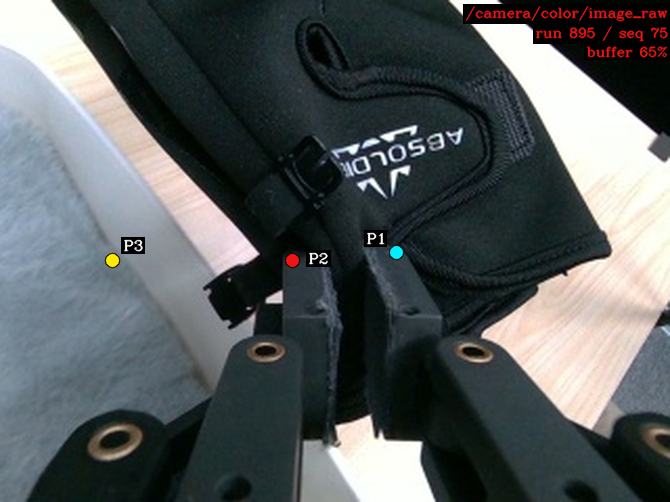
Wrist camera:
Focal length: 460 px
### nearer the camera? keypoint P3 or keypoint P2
Between keypoint P3 and keypoint P2, the one closer to the camera is keypoint P2.

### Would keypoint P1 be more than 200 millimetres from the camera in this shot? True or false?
False

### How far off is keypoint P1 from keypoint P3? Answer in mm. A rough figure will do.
The distance from keypoint P3 to keypoint P1 is 141 millimetres.

